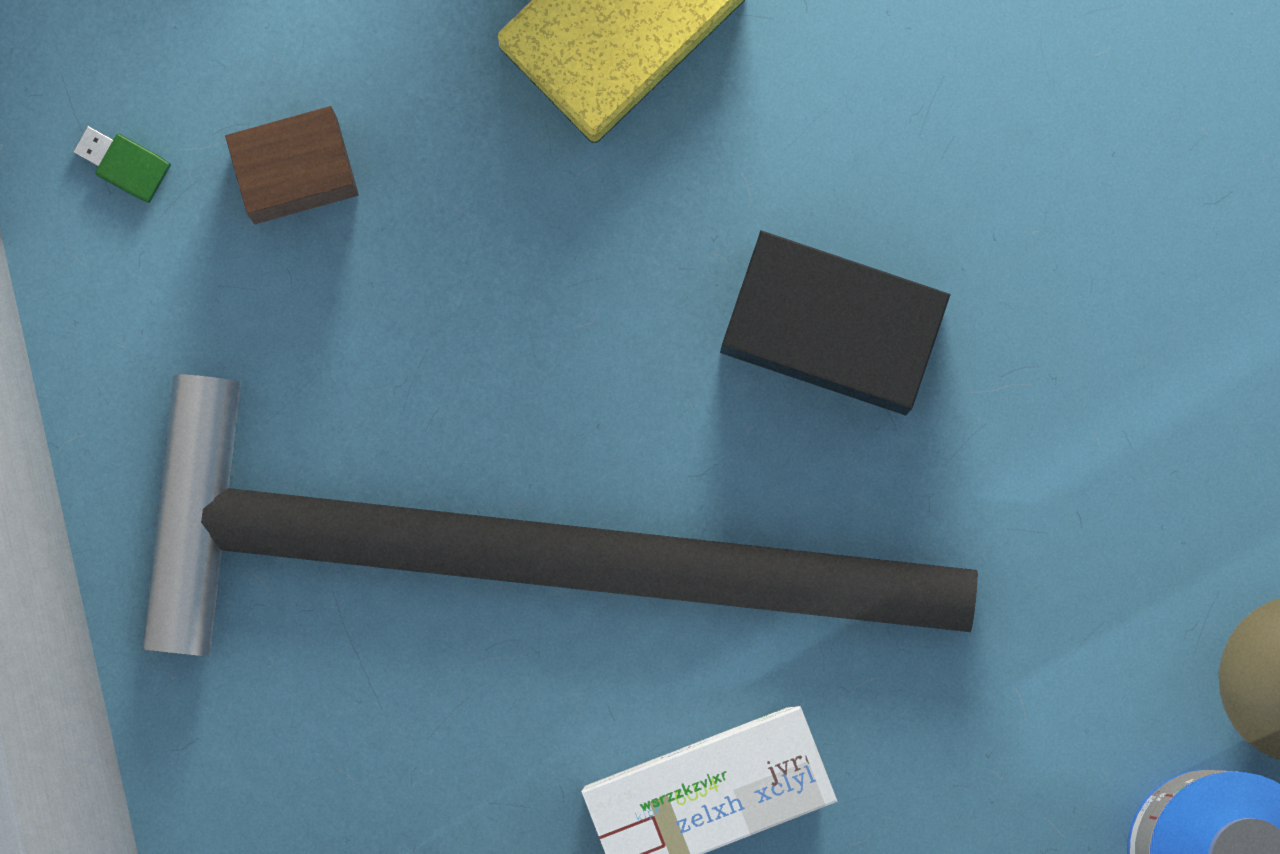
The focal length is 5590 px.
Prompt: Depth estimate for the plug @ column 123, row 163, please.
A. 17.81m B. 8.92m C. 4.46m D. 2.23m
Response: D.

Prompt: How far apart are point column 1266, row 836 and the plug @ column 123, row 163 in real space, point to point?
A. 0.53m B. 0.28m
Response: A.

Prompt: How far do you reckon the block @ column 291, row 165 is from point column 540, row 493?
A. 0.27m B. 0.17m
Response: B.

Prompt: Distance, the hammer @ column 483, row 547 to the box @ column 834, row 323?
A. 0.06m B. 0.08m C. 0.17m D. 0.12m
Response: C.

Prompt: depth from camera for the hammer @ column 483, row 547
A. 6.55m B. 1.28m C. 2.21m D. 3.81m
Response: C.

